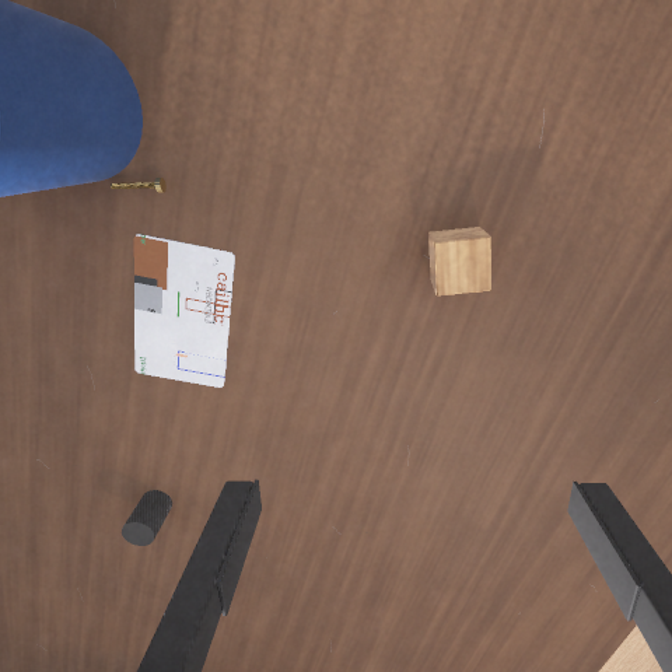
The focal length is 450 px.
- How far is the card in front of your fingers, counting only the direction they point? Report lengths in centimeters. Answer in JSON.
- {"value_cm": 14.6}
- am i left of the cap
Answer in JSON.
- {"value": false}
- What lateral correction lines the TCP up with the mug? Report lengths in centimeters. Answer in JSON. Positive means right.
- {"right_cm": -12.4}
